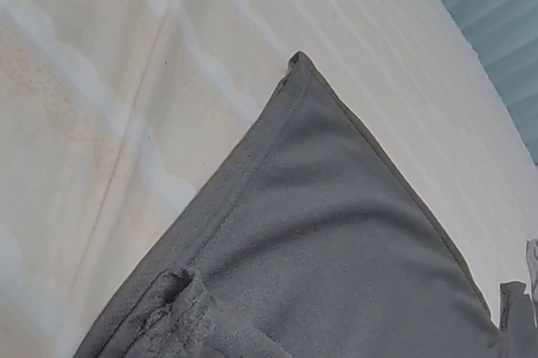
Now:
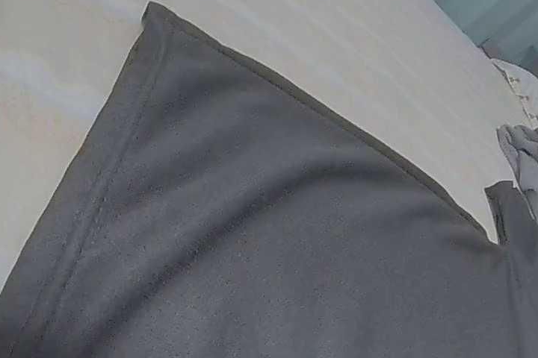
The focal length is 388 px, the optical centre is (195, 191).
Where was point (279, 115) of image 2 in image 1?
[364, 164]
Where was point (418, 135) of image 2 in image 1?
[458, 218]
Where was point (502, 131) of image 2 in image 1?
[532, 244]
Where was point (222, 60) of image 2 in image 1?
[336, 110]
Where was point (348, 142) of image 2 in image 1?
[406, 200]
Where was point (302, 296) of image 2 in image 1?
[352, 290]
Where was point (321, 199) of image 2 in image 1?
[379, 232]
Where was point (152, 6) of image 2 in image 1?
[300, 54]
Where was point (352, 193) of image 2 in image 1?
[399, 238]
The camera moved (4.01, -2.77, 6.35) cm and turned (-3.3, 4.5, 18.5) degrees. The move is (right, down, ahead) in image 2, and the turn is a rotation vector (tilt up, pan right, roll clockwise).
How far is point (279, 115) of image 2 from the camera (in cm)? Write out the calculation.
Match in image 1: (364, 164)
Lens distortion: too large to triangulate
Depth ≈ 20.7 cm
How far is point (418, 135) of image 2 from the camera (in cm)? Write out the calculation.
Match in image 1: (458, 218)
Lens distortion: too large to triangulate
Depth ≈ 33.1 cm
